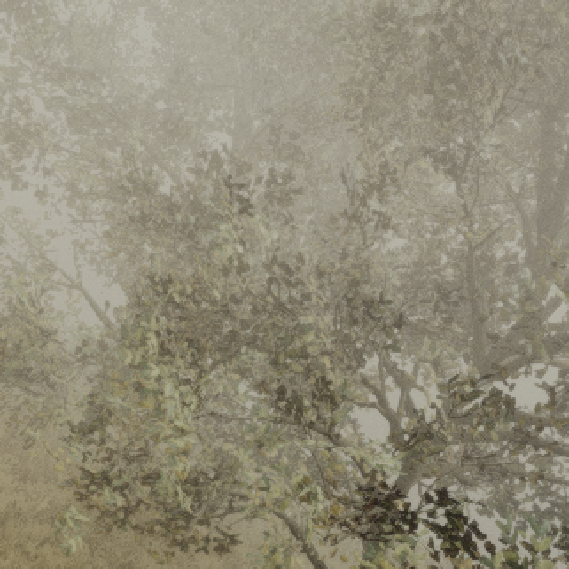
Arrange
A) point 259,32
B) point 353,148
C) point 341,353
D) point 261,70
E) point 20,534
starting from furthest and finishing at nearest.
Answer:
1. point 353,148
2. point 261,70
3. point 259,32
4. point 20,534
5. point 341,353

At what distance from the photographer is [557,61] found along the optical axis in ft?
24.5

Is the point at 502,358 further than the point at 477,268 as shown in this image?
No

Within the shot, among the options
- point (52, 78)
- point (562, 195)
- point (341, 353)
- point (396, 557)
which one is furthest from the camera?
point (52, 78)

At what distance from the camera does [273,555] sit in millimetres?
6388

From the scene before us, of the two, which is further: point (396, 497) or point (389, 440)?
point (389, 440)

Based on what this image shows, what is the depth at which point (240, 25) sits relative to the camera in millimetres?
10849

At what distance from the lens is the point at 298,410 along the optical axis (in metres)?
6.30

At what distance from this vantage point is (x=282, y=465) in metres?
5.53

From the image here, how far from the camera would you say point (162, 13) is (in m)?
13.4

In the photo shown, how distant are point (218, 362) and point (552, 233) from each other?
514 cm

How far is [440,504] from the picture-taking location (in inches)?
172

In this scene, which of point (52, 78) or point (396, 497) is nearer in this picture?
point (396, 497)

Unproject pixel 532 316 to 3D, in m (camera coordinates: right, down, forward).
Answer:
(3.09, 0.42, 7.17)

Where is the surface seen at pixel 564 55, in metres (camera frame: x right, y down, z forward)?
(3.48, -2.83, 7.31)

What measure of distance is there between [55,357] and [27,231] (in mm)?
4714

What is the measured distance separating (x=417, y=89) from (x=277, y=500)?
19.5ft

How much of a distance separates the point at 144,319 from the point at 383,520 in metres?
3.33

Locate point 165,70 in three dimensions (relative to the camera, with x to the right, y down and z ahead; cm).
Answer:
(-343, -610, 1647)

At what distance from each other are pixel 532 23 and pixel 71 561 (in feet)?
31.5

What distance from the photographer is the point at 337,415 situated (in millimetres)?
5720

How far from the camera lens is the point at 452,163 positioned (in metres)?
7.28
